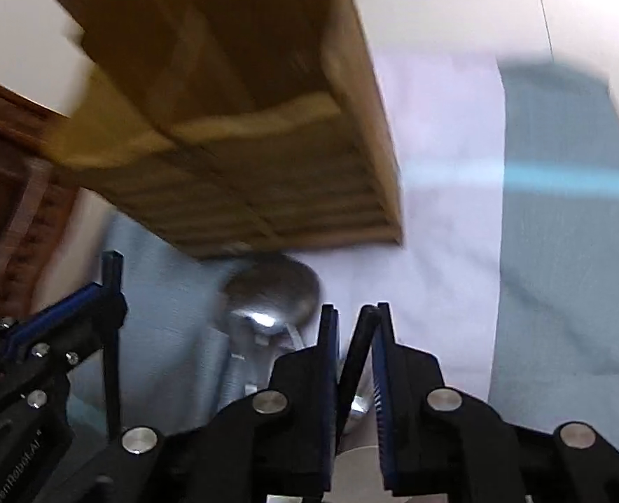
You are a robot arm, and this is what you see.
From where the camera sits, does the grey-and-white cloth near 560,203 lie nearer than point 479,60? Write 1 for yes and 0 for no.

1

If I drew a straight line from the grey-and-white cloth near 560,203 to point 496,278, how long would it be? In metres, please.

0.061 m

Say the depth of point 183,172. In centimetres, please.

19.6 cm

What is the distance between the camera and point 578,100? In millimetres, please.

237 mm

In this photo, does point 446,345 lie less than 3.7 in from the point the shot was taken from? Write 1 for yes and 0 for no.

0

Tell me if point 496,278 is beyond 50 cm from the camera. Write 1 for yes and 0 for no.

0

